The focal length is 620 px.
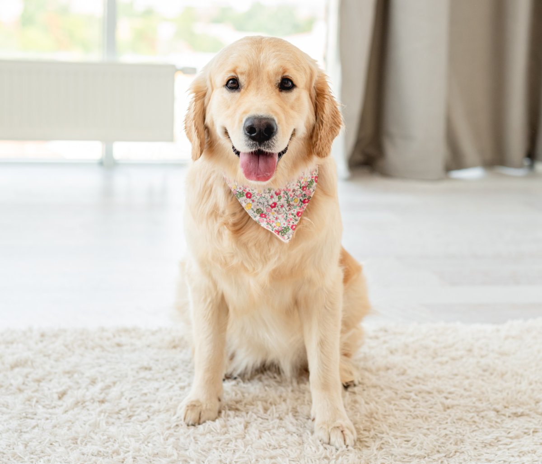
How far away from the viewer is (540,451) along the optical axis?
4.59ft

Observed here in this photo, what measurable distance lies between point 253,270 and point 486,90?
13.2ft

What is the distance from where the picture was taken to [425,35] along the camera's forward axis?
4.27 metres

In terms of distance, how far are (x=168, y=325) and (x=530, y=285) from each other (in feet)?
4.81

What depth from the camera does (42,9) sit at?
4500 mm

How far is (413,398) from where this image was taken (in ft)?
5.35

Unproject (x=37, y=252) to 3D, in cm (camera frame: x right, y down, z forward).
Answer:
(-104, 9, 274)

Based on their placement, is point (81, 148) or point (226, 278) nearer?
point (226, 278)

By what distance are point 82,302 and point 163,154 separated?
3.02 m

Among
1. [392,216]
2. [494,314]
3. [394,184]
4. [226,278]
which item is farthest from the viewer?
[394,184]

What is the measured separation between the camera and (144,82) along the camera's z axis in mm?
4516

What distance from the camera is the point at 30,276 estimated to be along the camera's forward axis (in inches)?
96.7

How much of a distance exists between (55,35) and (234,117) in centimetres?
373

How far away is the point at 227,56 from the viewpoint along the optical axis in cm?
147

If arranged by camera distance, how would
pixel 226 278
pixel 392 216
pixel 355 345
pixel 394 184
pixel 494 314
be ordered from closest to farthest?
pixel 226 278, pixel 355 345, pixel 494 314, pixel 392 216, pixel 394 184

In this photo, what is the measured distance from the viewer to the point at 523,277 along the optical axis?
2.59 metres

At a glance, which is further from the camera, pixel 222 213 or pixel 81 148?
pixel 81 148

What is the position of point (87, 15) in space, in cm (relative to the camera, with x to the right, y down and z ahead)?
(-138, -163, 463)

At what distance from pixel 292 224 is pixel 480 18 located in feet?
12.9

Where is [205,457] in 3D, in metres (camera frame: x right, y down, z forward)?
(-0.15, 0.50, 1.37)

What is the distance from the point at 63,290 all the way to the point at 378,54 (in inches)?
127

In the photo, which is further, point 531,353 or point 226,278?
point 531,353

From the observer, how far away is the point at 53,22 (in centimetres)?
455
